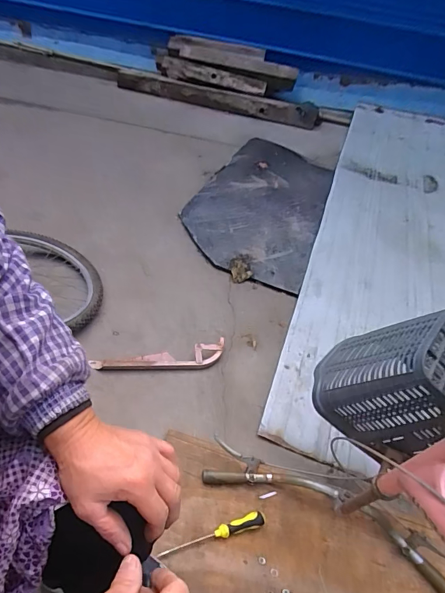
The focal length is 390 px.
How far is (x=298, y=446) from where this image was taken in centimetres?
98.8

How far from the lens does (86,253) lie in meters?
1.432

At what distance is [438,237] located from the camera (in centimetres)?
194.4

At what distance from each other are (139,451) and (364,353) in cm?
52.1

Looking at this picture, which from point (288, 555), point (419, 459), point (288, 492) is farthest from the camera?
point (288, 492)

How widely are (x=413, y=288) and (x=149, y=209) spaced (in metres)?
1.084

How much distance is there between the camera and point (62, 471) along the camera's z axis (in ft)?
1.087

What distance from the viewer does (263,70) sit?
2578 mm

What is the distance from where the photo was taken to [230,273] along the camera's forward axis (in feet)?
4.727

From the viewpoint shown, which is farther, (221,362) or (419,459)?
(221,362)

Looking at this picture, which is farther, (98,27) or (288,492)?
(98,27)

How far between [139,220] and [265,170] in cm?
69.3

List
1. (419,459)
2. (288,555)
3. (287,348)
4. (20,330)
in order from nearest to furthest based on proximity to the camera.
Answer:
(20,330), (419,459), (288,555), (287,348)

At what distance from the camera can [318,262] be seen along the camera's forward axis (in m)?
1.587

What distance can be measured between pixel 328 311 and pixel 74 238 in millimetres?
977

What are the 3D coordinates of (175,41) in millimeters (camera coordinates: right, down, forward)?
(-298, -1427, 2501)

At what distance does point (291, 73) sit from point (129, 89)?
95.9 cm

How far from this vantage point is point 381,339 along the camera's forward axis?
76.1 cm

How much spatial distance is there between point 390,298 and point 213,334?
0.667 meters

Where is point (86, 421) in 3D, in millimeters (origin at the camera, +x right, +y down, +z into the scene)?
(-136, 126, 358)

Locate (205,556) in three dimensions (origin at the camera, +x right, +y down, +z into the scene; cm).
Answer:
(-3.3, 53.6, 72.8)

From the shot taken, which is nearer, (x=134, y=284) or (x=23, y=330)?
(x=23, y=330)

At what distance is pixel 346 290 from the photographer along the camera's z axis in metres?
1.487
